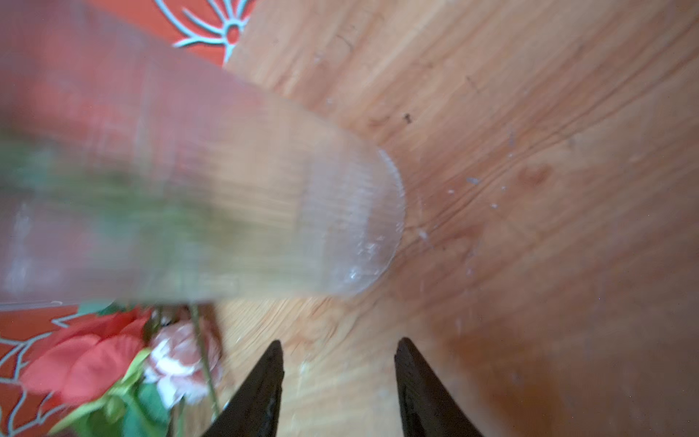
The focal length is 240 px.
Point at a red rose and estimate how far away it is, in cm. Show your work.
Position in the image: (81, 358)
Edge pixels: (77, 324), (101, 395)
Apparent span = √((101 − 77)² + (395 − 324)²) = 75 px
Actual span ≈ 5.5 cm
Distance from the camera = focal length × actual span / apparent span = 240 × 5.5 / 75 = 17.6 cm
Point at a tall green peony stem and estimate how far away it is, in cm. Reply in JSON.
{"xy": [209, 381], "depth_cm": 20.7}
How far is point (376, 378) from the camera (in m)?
0.123
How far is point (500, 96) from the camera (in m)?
0.104
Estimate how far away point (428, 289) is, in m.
0.112
